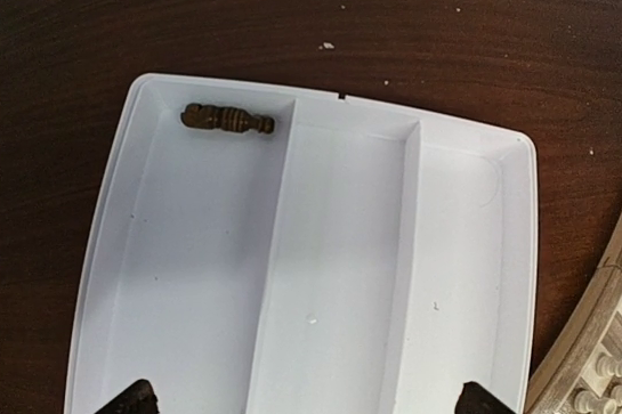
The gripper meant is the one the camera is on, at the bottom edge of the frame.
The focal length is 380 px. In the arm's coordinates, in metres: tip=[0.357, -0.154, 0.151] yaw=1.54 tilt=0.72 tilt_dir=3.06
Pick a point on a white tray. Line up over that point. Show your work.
White tray: pixel (307, 283)
Where the gripper would land: (297, 360)
Gap right in the image ≈ 0.006 m
Gap up in the image ≈ 0.048 m
Image right, in the arm's axes = (cos(yaw), sin(yaw)) = (cos(1.54), sin(1.54)) = (0.031, 1.000)
Image up, in the arm's axes = (-sin(yaw), cos(yaw)) = (-1.000, 0.031)
Move = gap right × image right + gap up × image up = 0.006 × (0.031, 1.000) + 0.048 × (-1.000, 0.031) = (-0.048, 0.007) m
Goal = tip + move = (0.357, -0.154) + (-0.048, 0.007) = (0.309, -0.147) m
Distance to move = √((-0.048)² + 0.007²) = 0.049 m
Already lined up (within 0.02 m)? 0.049 ≥ 0.02, so no
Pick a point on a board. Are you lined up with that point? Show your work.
Board: pixel (614, 322)
Where the gripper would land: (297, 360)
Gap right in the image ≈ 0.235 m
Gap up in the image ≈ 0.006 m
Image right, in the arm's axes = (cos(yaw), sin(yaw)) = (cos(1.54), sin(1.54)) = (0.031, 1.000)
Image up, in the arm's axes = (-sin(yaw), cos(yaw)) = (-1.000, 0.031)
Move = gap right × image right + gap up × image up = 0.235 × (0.031, 1.000) + 0.006 × (-1.000, 0.031) = (0.001, 0.235) m
Goal = tip + move = (0.357, -0.154) + (0.001, 0.235) = (0.358, 0.081) m
Distance to move = √(0.001² + 0.235²) = 0.235 m
Lined up (within 0.02 m)? 0.235 ≥ 0.02, so no
